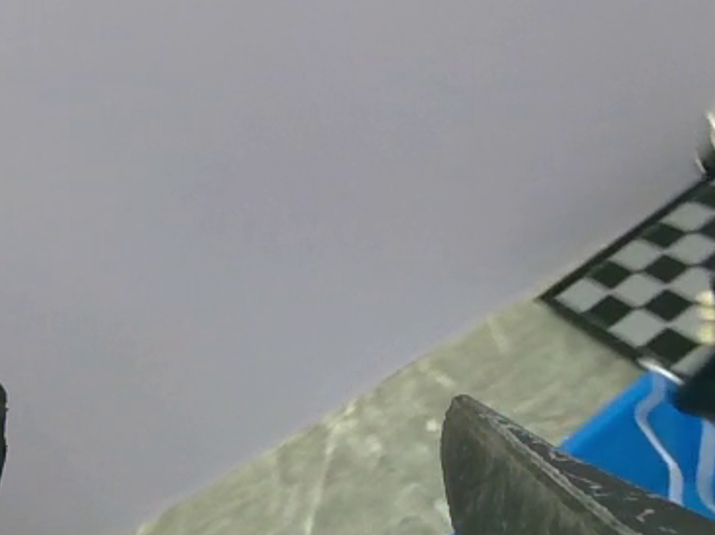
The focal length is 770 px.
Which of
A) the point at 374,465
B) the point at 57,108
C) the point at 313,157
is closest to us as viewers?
the point at 57,108

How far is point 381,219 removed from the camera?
0.750m

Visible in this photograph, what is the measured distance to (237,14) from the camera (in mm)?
606

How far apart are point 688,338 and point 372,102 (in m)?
0.353

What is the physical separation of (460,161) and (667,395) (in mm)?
285

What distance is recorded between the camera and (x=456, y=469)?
0.456 ft

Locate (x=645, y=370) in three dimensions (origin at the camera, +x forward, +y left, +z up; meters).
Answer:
(0.721, -0.256, -0.093)

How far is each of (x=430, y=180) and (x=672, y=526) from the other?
26.58 inches

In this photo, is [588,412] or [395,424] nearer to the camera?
[588,412]

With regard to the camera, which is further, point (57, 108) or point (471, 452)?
point (57, 108)

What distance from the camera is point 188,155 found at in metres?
0.643

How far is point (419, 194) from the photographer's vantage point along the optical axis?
75.4cm

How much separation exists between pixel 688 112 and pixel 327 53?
406 millimetres

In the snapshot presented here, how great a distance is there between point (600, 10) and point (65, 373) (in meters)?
0.595

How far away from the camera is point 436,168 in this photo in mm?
748

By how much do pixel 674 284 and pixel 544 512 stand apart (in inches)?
28.89

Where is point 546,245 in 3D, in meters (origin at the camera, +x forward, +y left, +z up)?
(0.846, -0.197, 0.023)

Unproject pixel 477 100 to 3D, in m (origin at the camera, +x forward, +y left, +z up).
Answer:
(0.730, -0.108, 0.152)

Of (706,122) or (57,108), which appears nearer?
(57,108)

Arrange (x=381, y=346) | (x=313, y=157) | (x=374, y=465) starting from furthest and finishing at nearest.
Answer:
(x=381, y=346) > (x=374, y=465) > (x=313, y=157)

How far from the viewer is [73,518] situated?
2.527 feet

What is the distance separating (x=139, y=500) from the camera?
793 mm

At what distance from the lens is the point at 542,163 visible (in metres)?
0.794
